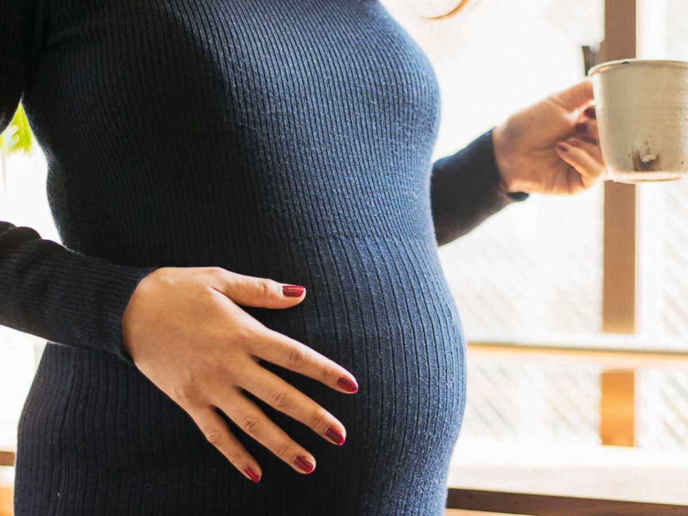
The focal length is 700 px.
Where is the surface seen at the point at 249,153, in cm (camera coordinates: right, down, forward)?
(-7, -8, 52)

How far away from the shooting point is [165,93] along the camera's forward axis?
52cm

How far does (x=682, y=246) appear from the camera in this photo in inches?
124

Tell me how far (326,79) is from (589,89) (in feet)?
1.18

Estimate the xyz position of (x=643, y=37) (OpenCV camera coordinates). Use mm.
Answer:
(506, -373, 1154)

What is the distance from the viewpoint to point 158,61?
0.52 metres

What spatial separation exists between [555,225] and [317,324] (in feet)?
10.2

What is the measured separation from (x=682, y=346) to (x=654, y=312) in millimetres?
565

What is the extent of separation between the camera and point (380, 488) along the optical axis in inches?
20.2

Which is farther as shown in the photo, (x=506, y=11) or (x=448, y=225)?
(x=506, y=11)

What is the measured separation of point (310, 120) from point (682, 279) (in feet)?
9.95

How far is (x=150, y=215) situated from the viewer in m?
0.53

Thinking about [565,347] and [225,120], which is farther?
[565,347]

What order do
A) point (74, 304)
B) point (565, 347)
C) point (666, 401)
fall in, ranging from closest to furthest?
point (74, 304)
point (565, 347)
point (666, 401)

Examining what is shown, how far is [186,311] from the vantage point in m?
0.45

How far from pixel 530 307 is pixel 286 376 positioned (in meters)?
3.16

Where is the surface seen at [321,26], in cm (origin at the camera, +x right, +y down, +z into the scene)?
(-2, -20, 60)

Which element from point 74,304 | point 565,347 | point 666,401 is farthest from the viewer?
point 666,401

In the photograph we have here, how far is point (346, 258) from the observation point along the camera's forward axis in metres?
0.53

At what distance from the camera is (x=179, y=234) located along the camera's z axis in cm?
52

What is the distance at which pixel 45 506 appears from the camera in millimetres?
535

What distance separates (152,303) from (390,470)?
0.21 metres

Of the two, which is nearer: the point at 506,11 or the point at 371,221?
the point at 371,221
